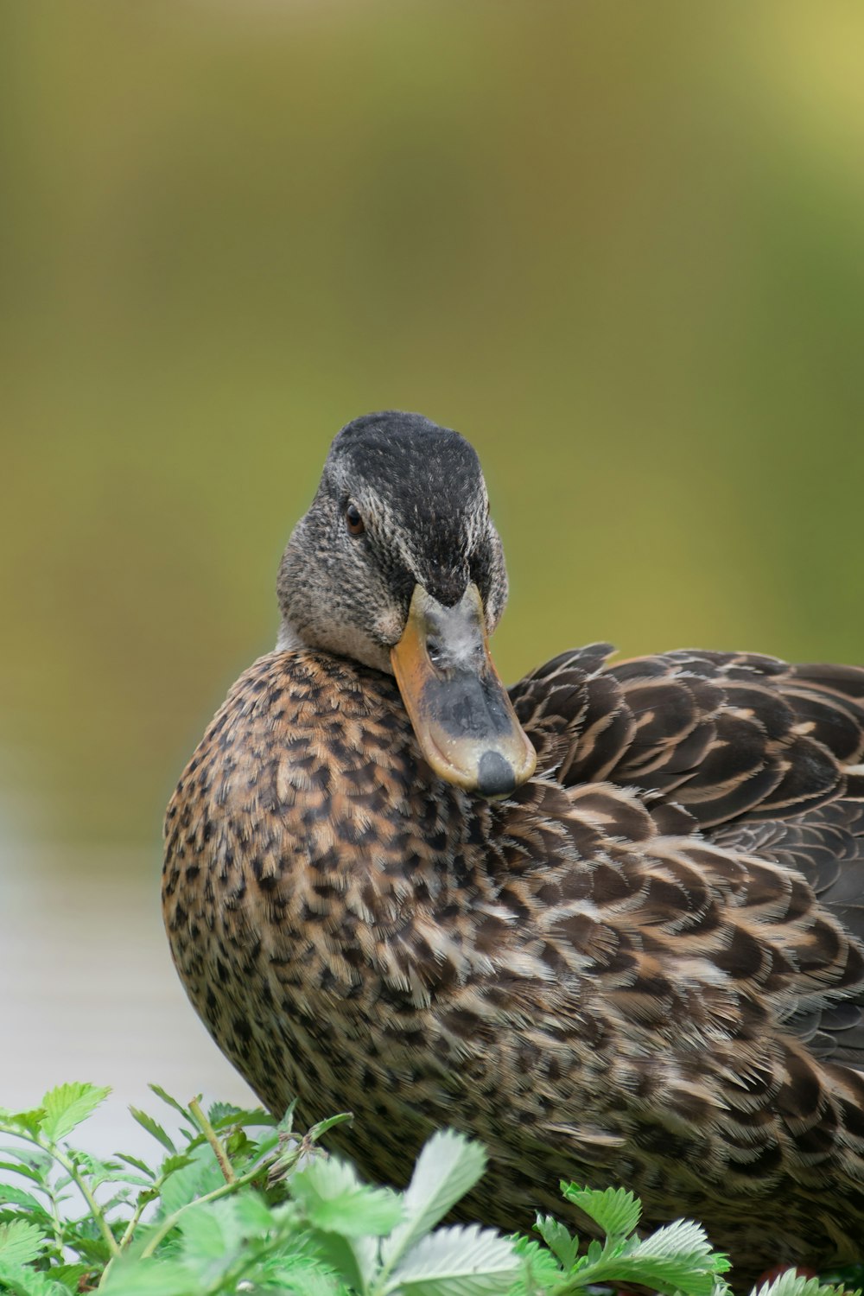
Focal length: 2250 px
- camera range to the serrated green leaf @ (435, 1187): 0.449 meters
